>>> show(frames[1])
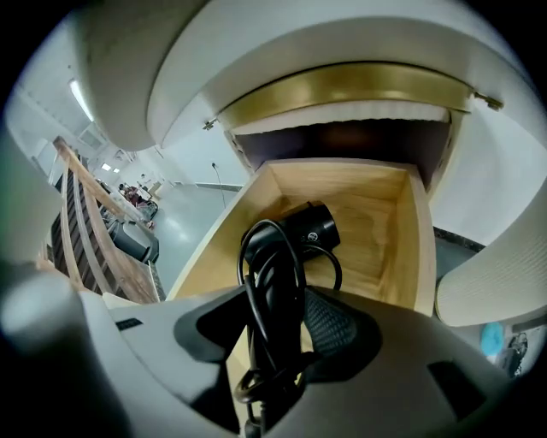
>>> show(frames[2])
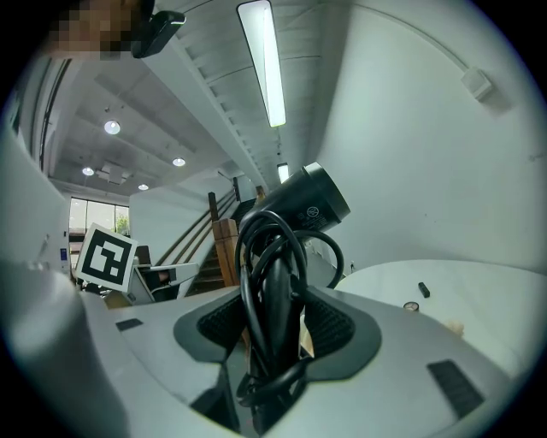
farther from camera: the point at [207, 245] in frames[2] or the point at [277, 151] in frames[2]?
the point at [207, 245] in frames[2]

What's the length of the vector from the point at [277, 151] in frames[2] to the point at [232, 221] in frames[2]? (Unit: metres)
approx. 1.98 metres

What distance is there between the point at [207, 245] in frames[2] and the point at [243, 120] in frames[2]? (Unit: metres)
approx. 2.75 metres

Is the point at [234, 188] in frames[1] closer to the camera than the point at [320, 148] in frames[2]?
yes

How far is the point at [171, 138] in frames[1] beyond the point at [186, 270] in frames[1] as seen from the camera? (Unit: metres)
approx. 1.18 metres

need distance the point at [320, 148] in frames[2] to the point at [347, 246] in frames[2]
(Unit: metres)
approx. 1.55 metres

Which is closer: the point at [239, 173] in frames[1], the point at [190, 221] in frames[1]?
the point at [239, 173] in frames[1]

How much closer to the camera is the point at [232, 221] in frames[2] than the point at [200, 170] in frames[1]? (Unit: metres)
0.51 metres

